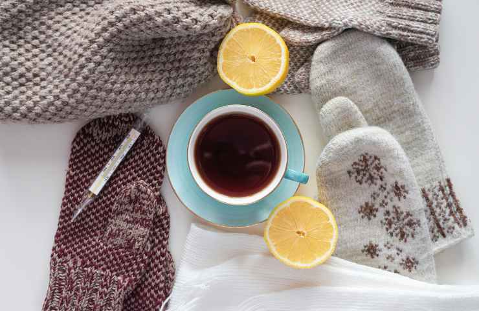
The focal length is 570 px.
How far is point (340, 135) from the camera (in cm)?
56.5
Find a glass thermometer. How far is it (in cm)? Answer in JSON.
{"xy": [111, 164], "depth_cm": 58.9}
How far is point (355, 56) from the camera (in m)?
0.579
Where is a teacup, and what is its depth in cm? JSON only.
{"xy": [271, 179], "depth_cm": 55.6}
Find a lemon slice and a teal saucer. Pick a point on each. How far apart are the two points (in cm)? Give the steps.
Lemon slice: pixel (301, 232), depth ≈ 54.9 cm
Teal saucer: pixel (202, 198), depth ≈ 57.7 cm
Offset in the image plane ≈ 10.1 cm
Depth offset = 57.7 - 54.9 = 2.8 cm
Distance = √(offset in the image plane² + depth offset²) = √(10.1² + 2.8²) = 10.5 cm
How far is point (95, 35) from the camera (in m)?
0.537
